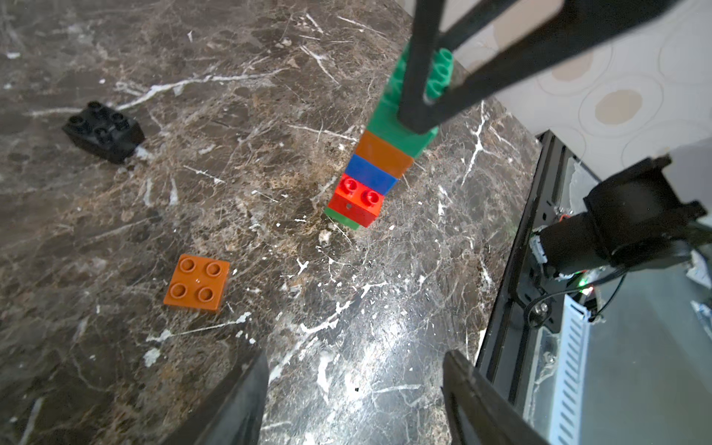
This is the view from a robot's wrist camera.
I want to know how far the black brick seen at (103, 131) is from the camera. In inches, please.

About 7.3 inches.

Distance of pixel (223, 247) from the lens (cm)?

About 20.2 centimetres.

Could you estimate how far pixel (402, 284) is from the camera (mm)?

About 252 millimetres.

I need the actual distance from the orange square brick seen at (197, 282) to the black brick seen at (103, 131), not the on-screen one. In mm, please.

About 130 millimetres.

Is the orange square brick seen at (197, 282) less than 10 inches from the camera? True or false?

True.

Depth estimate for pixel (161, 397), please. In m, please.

About 0.155 metres.

